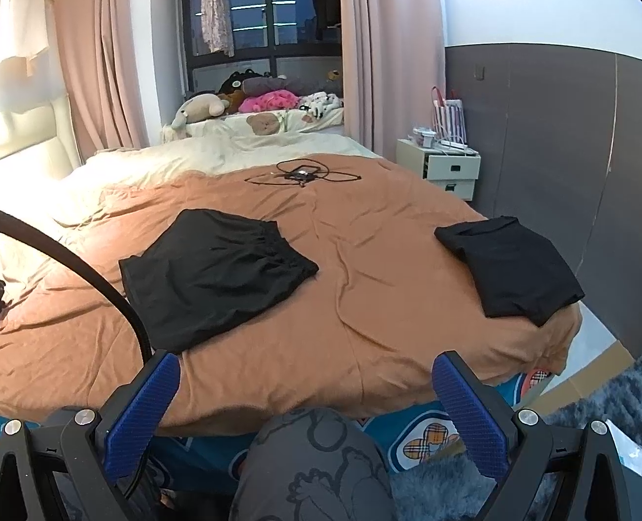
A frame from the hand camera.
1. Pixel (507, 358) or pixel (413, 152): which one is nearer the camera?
pixel (507, 358)
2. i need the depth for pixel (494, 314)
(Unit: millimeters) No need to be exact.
440
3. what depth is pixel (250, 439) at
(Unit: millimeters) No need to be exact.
385
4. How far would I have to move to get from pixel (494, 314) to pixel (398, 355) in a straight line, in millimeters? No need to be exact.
189
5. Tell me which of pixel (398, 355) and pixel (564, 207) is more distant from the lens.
pixel (564, 207)
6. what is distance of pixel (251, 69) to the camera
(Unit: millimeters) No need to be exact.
2083
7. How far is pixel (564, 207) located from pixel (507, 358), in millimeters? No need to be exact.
1170
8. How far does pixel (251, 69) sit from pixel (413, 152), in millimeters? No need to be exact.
1465
